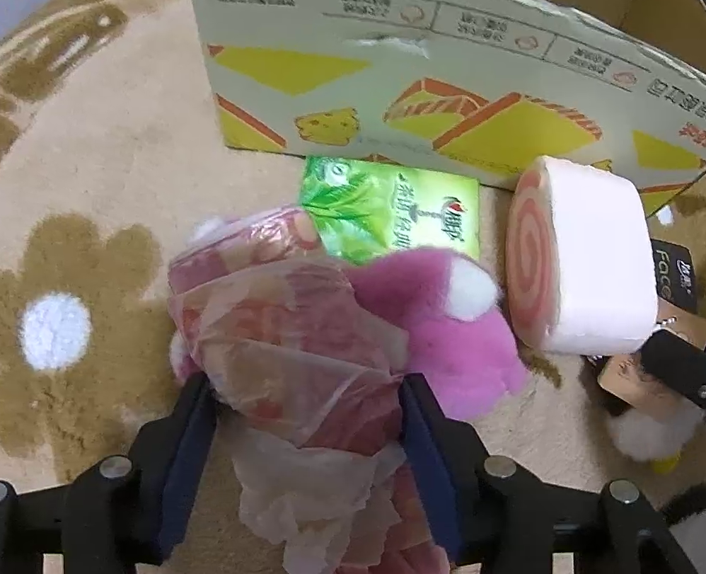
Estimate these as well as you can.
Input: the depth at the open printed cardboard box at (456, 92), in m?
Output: 0.151 m.
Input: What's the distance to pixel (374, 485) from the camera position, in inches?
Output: 4.4 in.
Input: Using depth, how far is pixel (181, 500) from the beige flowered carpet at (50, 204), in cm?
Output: 17.8 cm.
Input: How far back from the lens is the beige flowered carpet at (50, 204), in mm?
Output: 179 mm.
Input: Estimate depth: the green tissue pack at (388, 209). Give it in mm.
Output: 169 mm.
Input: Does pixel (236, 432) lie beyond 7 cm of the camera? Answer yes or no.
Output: Yes.
